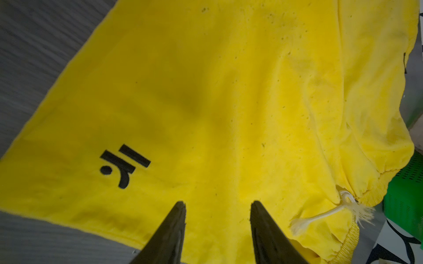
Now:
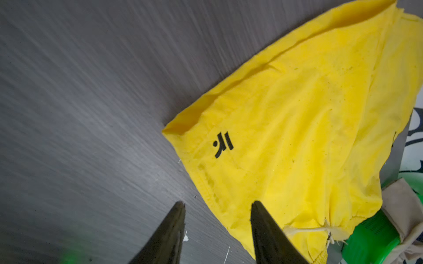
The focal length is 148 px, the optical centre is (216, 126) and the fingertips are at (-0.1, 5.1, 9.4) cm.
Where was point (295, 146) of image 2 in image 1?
[258, 124]
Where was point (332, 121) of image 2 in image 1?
[298, 69]
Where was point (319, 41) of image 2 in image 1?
out of view
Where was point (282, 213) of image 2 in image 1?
[279, 210]
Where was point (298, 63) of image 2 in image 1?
[201, 1]
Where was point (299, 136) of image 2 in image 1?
[259, 108]
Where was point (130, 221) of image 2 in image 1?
out of view
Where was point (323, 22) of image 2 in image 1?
out of view
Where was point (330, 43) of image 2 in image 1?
out of view
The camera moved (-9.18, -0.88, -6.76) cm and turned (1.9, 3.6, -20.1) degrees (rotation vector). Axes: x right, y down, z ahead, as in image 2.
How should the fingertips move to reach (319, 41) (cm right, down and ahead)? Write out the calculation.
Same point in image 1: out of view, so can't triangulate
Estimated depth ~ 17.5 cm
Right of the camera ~ 12.2 cm
Down from the camera ~ -9.4 cm
From the fingertips = (right, down, depth) - fingertips = (12.2, -9.4, 17.5) - (-0.1, 5.1, 9.4) = (12.3, -14.5, 8.1) cm
If I closed now, would that point be between the fingertips? no
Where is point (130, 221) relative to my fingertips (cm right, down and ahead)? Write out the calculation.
Same point in image 1: out of view, so can't triangulate
Estimated depth ~ 16.6 cm
Right of the camera ~ -9.7 cm
Down from the camera ~ 10.0 cm
From the fingertips = (right, down, depth) - fingertips = (-9.7, 10.0, 16.6) - (-0.1, 5.1, 9.4) = (-9.6, 4.9, 7.2) cm
If I closed now, would that point be between the fingertips? no
